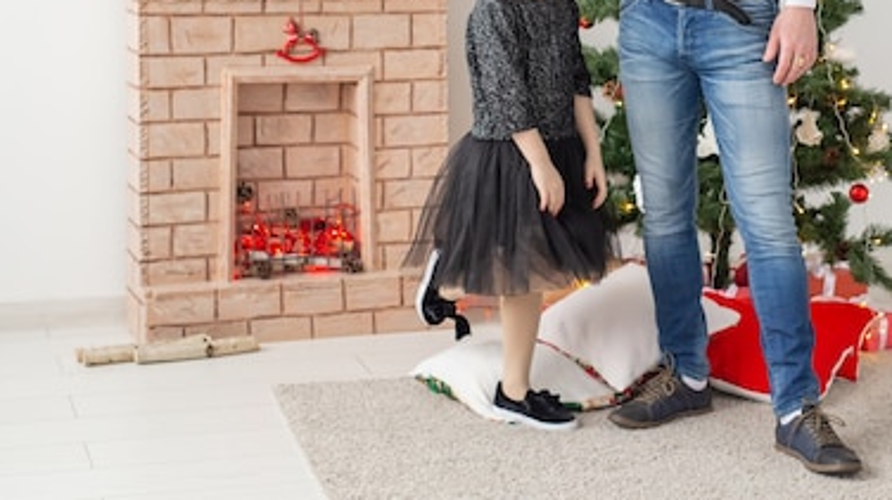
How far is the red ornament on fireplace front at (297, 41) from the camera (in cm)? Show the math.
Opposite edges: (283, 36), (326, 50)
True span ≈ 10.9 cm
Apparent span = √((326 - 283)² + (50 - 36)²) = 45 px
Focal length ≈ 1880 px
Distance = focal length · true span / apparent span = 1880 · 10.9 / 45 = 455.4 cm
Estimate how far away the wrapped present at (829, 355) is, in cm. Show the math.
Opposite edges: (706, 305), (877, 317)
True span ≈ 36.0 cm
Apparent span = √((877 - 706)² + (317 - 305)²) = 171 px
Distance = focal length · true span / apparent span = 1880 · 36.0 / 171 = 395.8 cm
